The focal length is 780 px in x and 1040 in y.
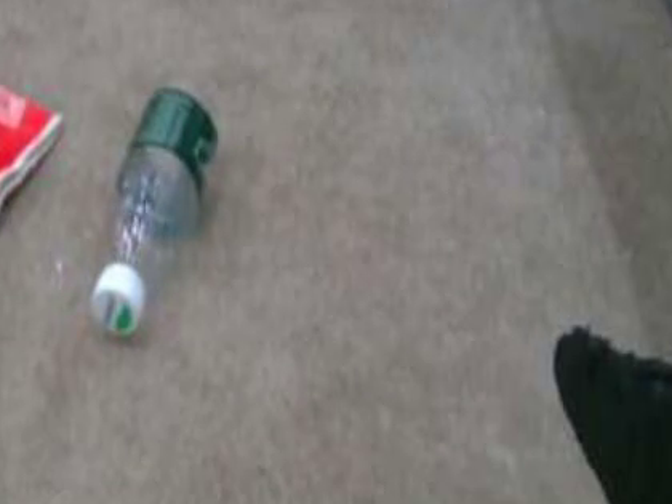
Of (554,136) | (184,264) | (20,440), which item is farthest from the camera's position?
(554,136)

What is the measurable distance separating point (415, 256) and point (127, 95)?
286 mm

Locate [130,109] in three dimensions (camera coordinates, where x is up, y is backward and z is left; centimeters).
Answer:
(9.3, -67.1, 17.9)

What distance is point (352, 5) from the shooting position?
0.81m

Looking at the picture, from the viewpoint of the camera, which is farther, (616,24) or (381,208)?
(616,24)

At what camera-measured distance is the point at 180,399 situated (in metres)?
0.47

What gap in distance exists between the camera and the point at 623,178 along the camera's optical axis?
25.38 inches

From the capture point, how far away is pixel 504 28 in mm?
791

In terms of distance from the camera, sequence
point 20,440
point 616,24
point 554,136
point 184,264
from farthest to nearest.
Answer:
point 616,24 → point 554,136 → point 184,264 → point 20,440

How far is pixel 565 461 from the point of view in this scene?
0.47 meters

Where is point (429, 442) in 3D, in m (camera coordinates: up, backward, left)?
(-0.083, -0.464, -0.052)

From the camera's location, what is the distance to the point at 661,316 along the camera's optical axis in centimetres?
55.0

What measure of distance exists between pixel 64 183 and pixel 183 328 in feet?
0.55

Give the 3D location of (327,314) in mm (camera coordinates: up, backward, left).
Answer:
(-32, -525, 7)

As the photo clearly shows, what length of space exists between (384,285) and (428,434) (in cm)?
10.4

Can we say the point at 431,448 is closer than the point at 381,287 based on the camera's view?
Yes

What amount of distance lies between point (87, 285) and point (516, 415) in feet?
0.93

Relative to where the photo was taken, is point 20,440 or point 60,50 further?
point 60,50

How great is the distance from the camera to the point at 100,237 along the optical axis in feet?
1.83

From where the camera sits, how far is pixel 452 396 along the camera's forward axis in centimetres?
48.9

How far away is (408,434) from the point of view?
466mm

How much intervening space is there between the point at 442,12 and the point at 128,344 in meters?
0.45

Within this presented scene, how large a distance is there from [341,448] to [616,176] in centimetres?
30.8
